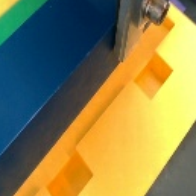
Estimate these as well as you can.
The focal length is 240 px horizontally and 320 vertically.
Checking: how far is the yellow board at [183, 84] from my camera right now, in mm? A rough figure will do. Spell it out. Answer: Two hundred twenty millimetres
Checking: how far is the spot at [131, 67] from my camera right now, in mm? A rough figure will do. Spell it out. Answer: Two hundred thirty-six millimetres
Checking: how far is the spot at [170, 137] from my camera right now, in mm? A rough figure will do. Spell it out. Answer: Two hundred four millimetres
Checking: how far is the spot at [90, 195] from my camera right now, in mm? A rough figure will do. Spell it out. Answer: One hundred ninety millimetres
